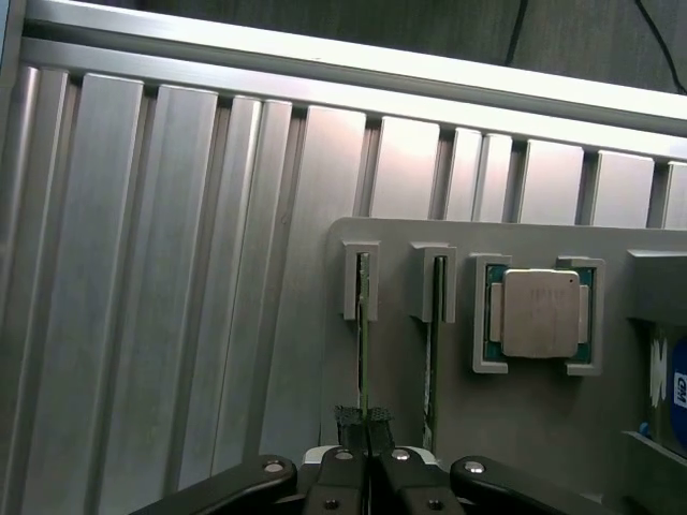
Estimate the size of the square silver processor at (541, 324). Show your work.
True span ~ 4.3 cm
Opposite edges: (541, 269), (541, 357)
Apparent span = 357 - 269 = 88 px
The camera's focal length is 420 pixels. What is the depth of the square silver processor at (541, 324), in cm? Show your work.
Distance = focal length * true span / apparent span = 420 * 4.3 / 88 = 20.5 cm
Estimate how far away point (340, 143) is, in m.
0.22
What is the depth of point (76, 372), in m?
0.22
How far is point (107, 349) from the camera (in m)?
0.22
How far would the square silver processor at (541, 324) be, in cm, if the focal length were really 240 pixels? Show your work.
Distance = focal length * true span / apparent span = 240 * 4.3 / 88 = 11.7 cm
